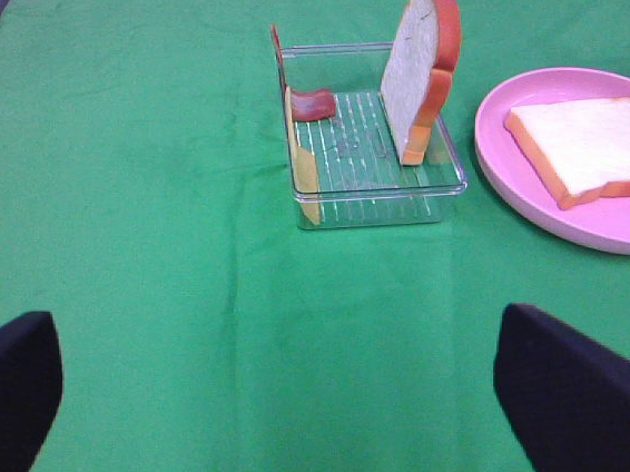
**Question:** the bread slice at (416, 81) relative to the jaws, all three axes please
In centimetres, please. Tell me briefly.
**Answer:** Should be 11.8 cm right, 0.5 cm up and 34.6 cm forward.

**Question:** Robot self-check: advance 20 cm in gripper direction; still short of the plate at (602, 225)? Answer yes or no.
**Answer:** Yes

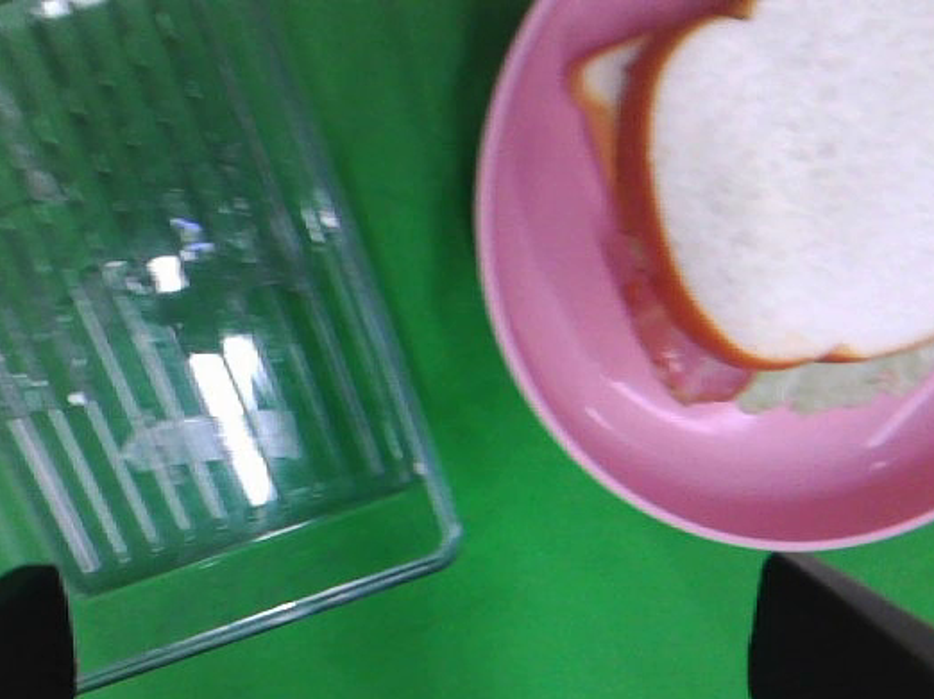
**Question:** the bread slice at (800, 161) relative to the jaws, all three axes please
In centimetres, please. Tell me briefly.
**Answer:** Should be 10.3 cm right, 4.6 cm up and 13.4 cm forward.

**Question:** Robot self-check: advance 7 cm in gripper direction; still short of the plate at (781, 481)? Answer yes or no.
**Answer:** Yes

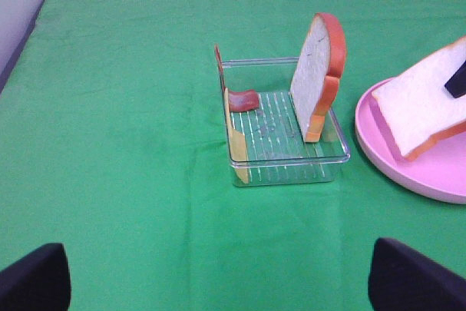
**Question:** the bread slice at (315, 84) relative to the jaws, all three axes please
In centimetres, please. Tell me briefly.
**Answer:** Should be 11.8 cm right, 0.5 cm up and 34.7 cm forward.

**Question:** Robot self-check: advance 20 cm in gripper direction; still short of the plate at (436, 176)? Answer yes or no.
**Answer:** Yes

